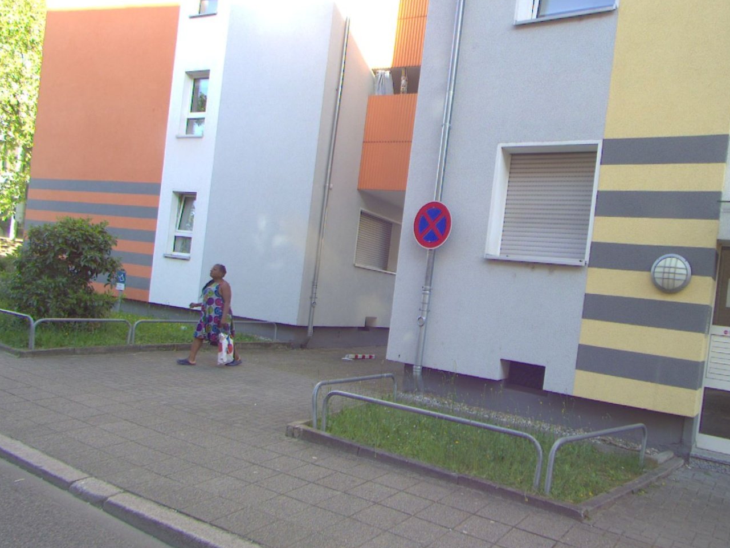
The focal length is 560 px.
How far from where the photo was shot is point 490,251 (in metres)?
6.82

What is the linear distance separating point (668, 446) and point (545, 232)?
274 centimetres

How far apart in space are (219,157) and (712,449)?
1158 centimetres

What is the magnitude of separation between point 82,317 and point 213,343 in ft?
8.41

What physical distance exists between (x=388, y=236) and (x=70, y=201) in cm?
863

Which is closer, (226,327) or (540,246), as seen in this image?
(540,246)

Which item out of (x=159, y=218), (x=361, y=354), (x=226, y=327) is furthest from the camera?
(x=159, y=218)

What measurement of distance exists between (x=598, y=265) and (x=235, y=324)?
5.72 meters

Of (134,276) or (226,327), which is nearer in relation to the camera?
(226,327)

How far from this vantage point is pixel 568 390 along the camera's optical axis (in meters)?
6.02

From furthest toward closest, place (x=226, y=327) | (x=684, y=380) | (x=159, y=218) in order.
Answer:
(x=159, y=218)
(x=226, y=327)
(x=684, y=380)

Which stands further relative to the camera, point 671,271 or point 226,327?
point 226,327

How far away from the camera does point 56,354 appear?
8786 mm

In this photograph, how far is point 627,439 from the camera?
5.63 meters

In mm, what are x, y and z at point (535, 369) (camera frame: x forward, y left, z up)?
(6611, -2092, -1112)

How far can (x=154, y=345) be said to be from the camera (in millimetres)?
10056

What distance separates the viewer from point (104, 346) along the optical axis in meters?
9.45

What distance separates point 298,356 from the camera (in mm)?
11519

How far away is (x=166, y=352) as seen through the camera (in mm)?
10099

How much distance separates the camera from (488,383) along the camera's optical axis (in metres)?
6.83

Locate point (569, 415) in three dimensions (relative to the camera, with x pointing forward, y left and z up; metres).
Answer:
(5.53, -2.12, -1.41)

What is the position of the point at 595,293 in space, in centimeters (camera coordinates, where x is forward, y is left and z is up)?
(598, -255, -20)

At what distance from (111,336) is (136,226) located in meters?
5.71
